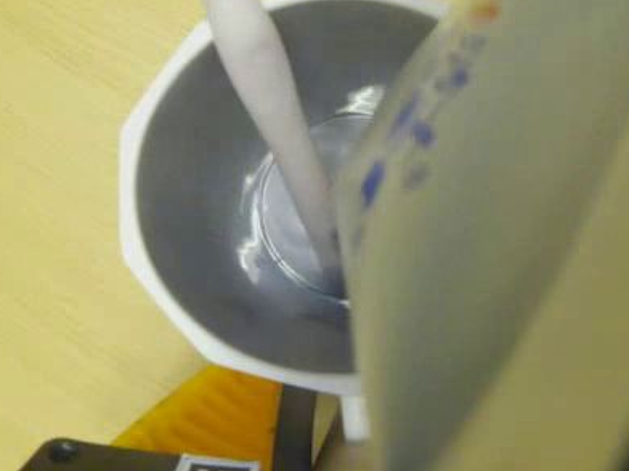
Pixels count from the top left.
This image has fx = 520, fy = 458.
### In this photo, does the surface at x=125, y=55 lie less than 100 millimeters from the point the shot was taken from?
No.

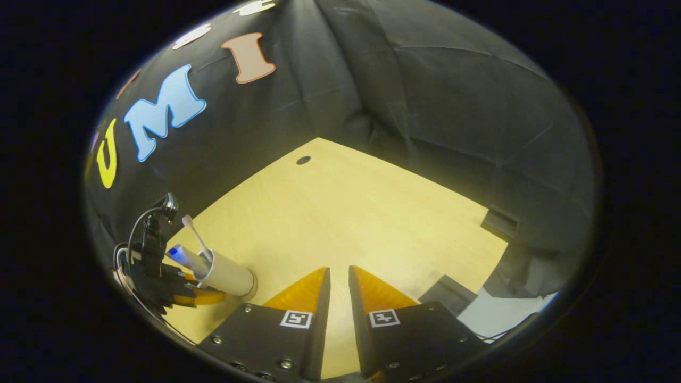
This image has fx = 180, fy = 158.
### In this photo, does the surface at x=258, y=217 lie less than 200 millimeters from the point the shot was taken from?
No.

